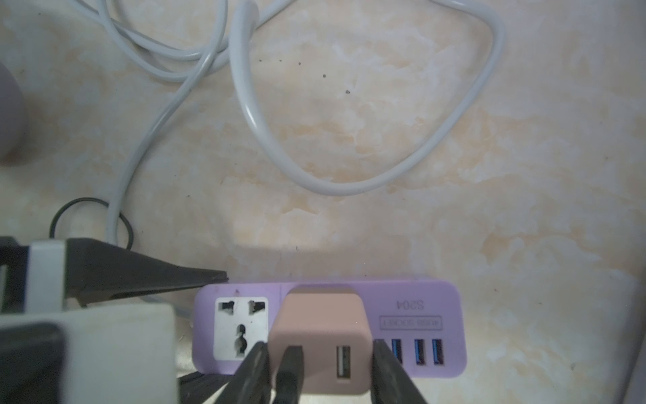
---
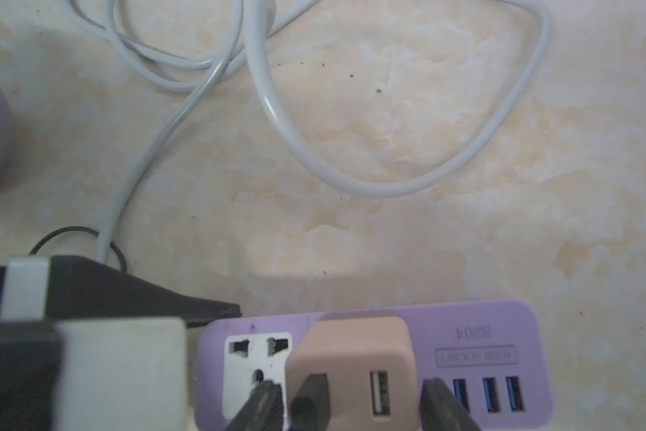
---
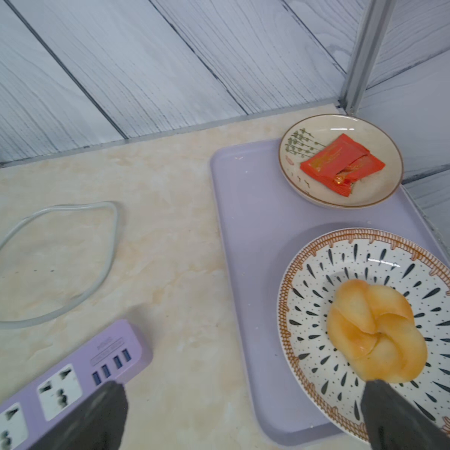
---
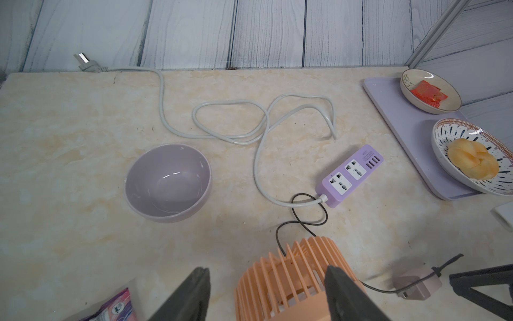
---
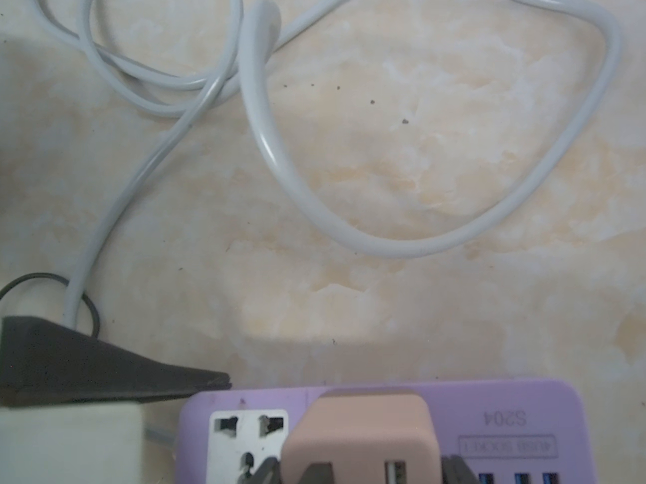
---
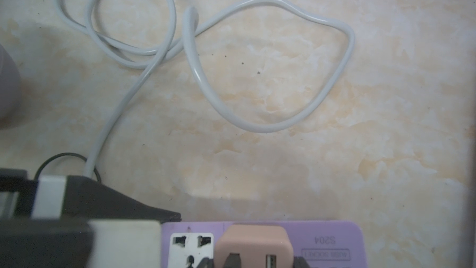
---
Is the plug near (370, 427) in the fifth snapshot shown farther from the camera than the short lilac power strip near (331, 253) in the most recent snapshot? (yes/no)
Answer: no
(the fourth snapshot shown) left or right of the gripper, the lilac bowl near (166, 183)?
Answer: left
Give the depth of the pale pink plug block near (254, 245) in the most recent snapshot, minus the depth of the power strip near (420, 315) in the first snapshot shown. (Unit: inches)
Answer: -1.3
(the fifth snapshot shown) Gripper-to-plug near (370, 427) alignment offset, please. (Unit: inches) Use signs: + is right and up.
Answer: +0.1, +0.6
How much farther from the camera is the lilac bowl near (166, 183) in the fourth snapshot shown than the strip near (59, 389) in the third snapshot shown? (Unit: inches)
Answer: 2.6
